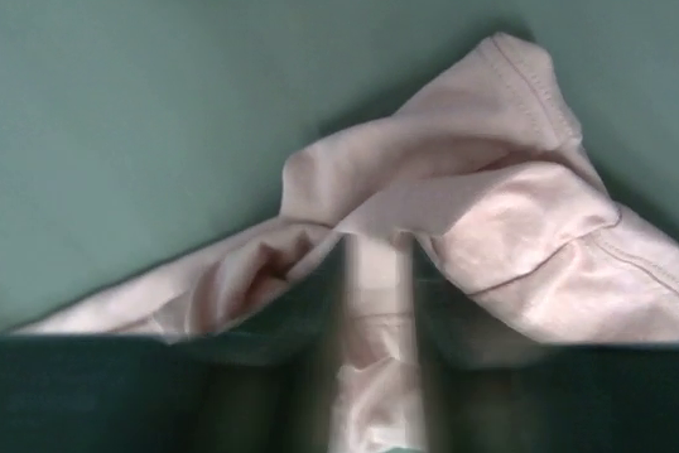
(1) Measured only along the gripper's pointing direction, how far away from the fingertips is the pink cloth at <478, 169>? A rough figure will do.
Solution: 3 centimeters
(2) Left or right: which way must the jaws travel to line up with the pink cloth at <478, 169>?
A. left B. right
Solution: B
